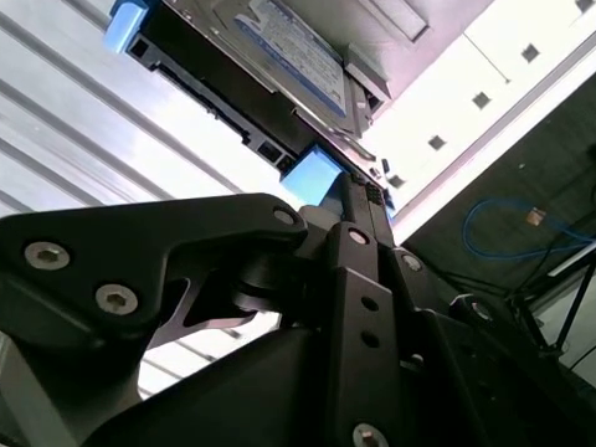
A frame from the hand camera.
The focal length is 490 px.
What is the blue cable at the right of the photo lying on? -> The dark floor
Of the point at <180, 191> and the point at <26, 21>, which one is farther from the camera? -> point at <180, 191>
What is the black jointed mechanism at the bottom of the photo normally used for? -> Gripping and holding objects
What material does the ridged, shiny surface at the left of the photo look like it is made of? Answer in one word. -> Metal
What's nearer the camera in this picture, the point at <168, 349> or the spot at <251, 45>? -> spot at <251, 45>
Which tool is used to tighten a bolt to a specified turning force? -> A torque wrench
